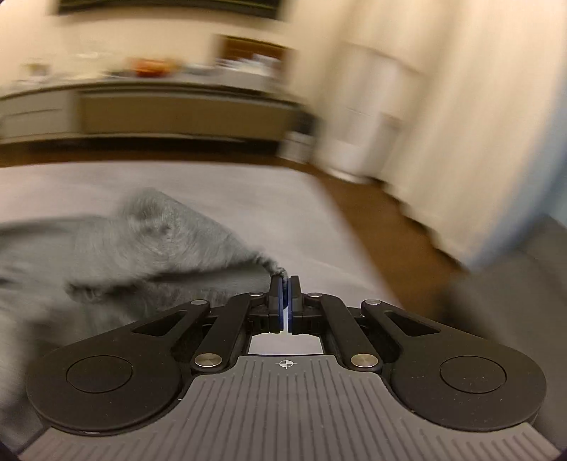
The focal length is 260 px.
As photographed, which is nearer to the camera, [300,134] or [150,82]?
[150,82]

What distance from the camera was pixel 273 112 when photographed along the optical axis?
1142 millimetres

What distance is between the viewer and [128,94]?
0.891 metres

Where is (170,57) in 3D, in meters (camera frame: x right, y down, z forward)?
(-0.654, -0.939, 1.115)

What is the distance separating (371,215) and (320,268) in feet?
3.404

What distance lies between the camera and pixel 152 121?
1.012 m

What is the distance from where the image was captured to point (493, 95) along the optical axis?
0.783 m

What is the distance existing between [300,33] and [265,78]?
503mm

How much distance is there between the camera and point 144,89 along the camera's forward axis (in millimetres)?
917

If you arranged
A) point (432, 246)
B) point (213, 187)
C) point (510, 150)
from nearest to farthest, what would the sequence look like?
point (213, 187) → point (510, 150) → point (432, 246)

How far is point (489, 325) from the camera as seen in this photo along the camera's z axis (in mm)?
444

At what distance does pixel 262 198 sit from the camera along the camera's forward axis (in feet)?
1.319

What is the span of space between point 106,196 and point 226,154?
1.094 m

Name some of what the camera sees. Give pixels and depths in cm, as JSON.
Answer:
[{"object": "table", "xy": [248, 198], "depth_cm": 39.1}]

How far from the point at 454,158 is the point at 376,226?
1.704 ft

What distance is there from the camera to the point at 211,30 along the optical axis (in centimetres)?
107.4

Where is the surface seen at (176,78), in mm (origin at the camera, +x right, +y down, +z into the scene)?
(-521, -692, 991)

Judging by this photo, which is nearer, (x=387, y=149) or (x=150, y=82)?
(x=150, y=82)
